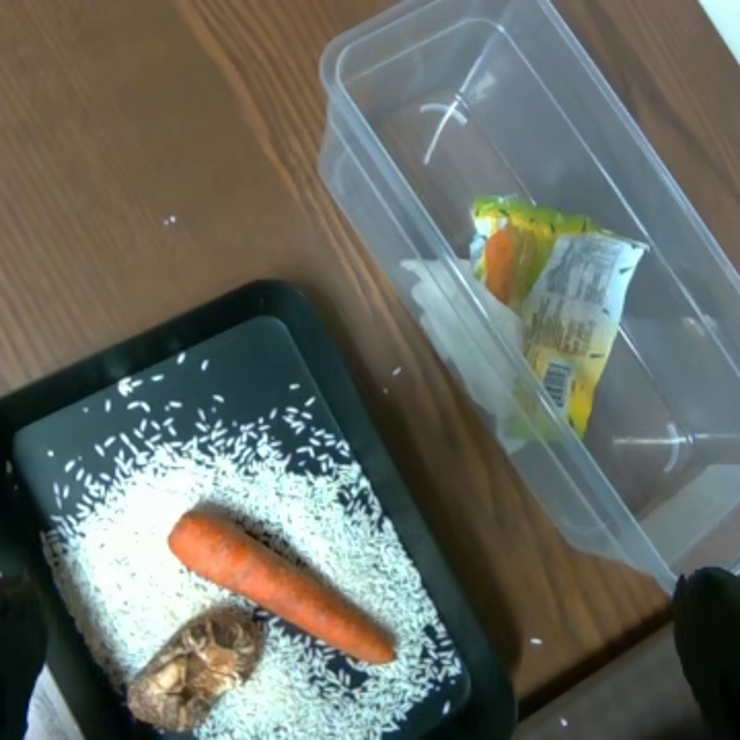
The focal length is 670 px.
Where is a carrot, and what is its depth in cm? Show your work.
Pixel: (214, 545)
Opposite edges: (176, 528), (392, 643)
Span in the image = sqrt((392 - 176)^2 + (643 - 528)^2) = 245 px
Real span: about 13.1 cm
Depth = focal length * real span / span in the image = 670 * 13.1 / 245 = 35.8 cm
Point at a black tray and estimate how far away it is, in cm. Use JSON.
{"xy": [9, 500], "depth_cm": 33.7}
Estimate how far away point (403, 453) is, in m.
0.392
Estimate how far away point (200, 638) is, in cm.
33.2
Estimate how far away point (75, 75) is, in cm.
38.6
